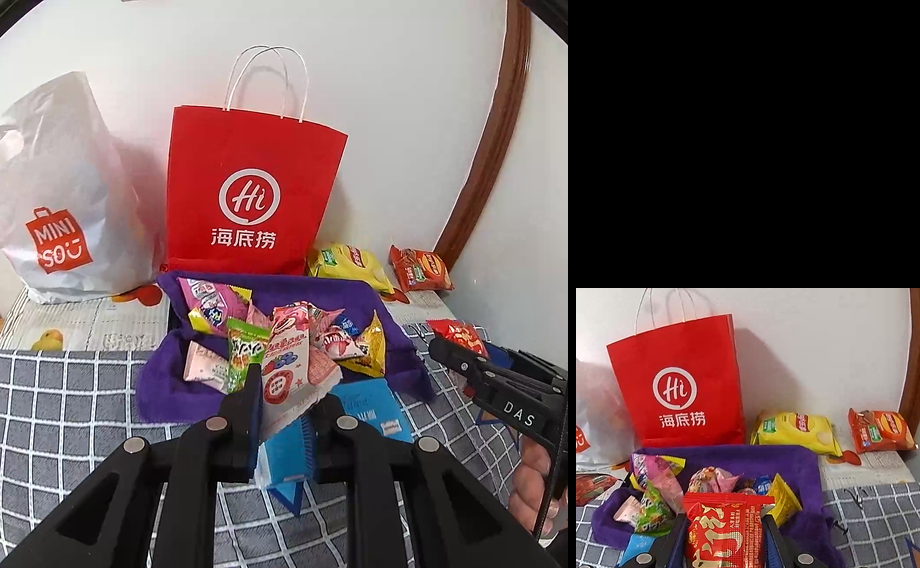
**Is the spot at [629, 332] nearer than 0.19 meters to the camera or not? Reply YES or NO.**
NO

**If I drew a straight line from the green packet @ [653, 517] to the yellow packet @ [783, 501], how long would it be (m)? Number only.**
0.178

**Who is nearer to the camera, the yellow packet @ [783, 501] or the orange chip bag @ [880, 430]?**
yellow packet

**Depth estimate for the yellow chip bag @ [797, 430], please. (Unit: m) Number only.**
0.419

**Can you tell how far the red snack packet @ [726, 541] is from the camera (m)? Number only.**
0.088

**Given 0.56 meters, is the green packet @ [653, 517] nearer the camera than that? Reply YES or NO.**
YES

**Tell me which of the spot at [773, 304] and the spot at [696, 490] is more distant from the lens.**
spot at [773, 304]

